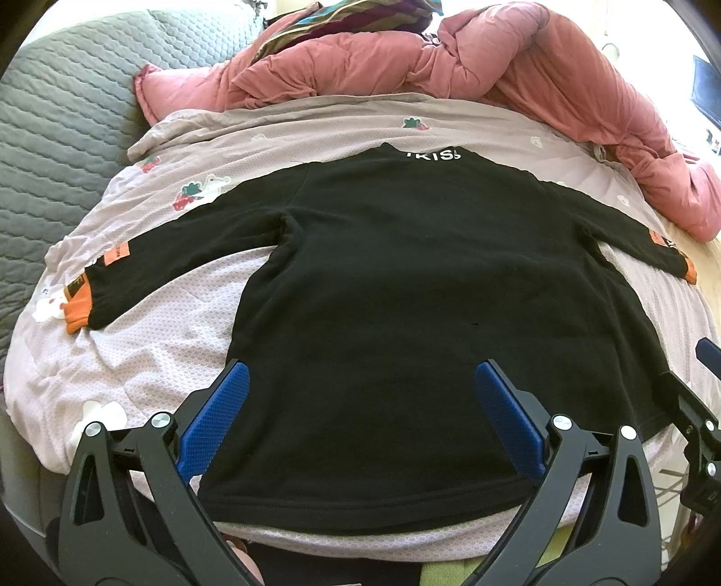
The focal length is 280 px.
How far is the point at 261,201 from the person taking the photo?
31.5 cm

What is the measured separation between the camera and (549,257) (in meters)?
0.251

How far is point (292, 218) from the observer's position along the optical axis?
10.81 inches

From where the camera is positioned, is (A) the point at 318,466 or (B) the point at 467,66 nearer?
(A) the point at 318,466

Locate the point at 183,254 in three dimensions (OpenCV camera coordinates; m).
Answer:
(-0.195, -0.036, 0.259)

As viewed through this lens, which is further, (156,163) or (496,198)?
(156,163)

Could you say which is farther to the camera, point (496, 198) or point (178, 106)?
point (178, 106)

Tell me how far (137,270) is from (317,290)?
232mm

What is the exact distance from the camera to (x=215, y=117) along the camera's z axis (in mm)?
509

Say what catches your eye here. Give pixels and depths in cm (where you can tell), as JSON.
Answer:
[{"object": "black long-sleeved sweatshirt", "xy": [406, 316], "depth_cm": 20.4}, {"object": "grey quilted cover", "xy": [59, 113]}, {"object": "mauve patterned bedsheet", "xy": [149, 361], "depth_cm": 17.0}, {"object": "orange cuff", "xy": [79, 311]}]

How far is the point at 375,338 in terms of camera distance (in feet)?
0.633

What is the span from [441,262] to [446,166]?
21.7 centimetres

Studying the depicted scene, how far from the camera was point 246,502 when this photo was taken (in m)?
0.119

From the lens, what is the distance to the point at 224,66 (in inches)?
22.58

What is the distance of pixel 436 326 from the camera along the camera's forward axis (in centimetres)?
20.0

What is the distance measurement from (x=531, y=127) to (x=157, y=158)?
2.885ft

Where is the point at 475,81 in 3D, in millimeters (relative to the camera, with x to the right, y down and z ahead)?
(259, -463, 457)

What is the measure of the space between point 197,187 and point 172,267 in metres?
0.193
